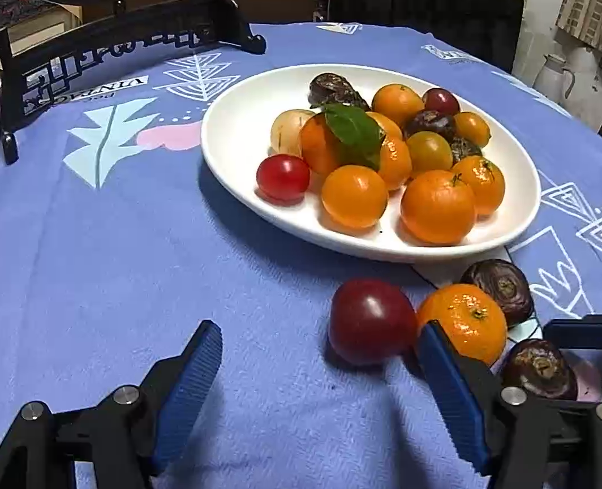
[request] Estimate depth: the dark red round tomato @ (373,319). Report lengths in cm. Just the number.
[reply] 13.3
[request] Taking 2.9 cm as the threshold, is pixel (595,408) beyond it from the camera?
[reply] yes
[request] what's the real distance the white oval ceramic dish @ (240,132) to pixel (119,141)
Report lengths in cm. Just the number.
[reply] 12.0
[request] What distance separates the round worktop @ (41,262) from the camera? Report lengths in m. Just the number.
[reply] 0.178
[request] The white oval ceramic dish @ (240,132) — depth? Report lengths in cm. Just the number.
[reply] 25.6
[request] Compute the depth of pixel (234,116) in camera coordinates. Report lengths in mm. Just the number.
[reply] 260
